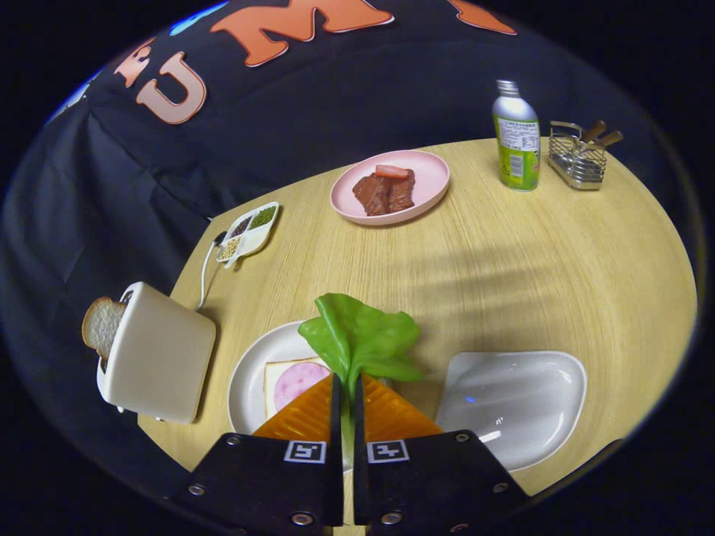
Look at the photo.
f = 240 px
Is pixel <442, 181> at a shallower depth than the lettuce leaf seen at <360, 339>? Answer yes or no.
No.
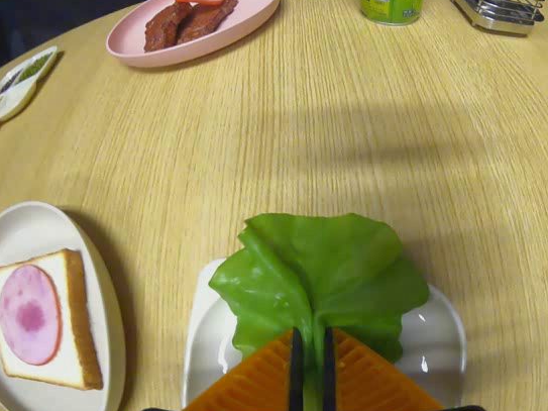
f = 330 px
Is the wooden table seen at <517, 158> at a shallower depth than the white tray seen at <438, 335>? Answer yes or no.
No.
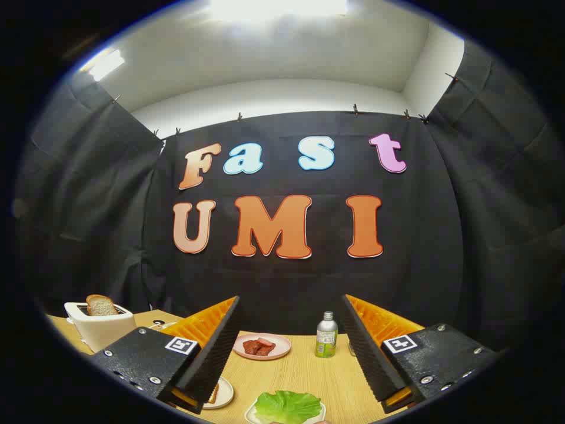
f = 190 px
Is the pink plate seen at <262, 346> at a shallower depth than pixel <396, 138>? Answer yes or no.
Yes.
